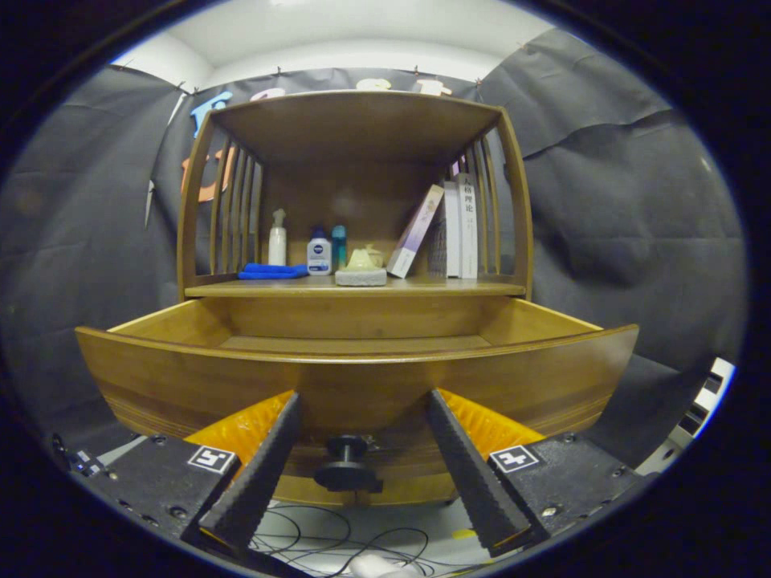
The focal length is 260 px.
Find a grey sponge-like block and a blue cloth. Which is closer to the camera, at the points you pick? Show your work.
Grey sponge-like block: pixel (370, 278), depth ≈ 35.7 cm
Blue cloth: pixel (255, 271), depth ≈ 52.7 cm
Compare the depths: 35.7 < 52.7
Closer: grey sponge-like block
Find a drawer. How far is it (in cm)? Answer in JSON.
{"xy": [202, 358], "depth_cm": 13.4}
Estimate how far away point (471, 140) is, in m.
0.456
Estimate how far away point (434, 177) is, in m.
0.649
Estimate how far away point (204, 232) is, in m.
0.897
